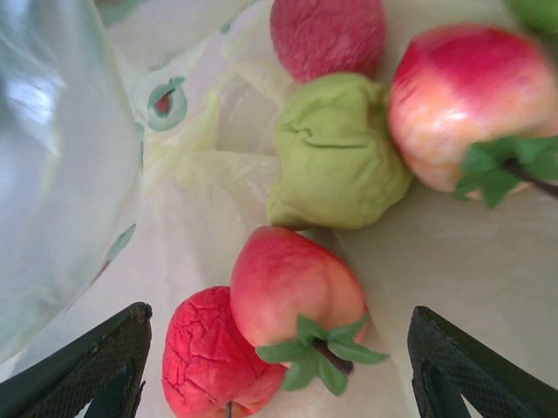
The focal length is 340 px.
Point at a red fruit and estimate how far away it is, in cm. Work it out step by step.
Pixel: (323, 37)
Opposite edges: (273, 41), (384, 41)
Size in pixels = 384 - 273 = 111 px
Physical size ≈ 5.7 cm
Depth = focal length × physical size / size in pixels = 340 × 5.7 / 111 = 17.5 cm
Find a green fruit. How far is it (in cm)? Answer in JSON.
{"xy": [537, 15], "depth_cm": 11.8}
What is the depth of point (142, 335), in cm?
9.1
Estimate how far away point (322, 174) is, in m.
0.14
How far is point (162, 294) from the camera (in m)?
0.28
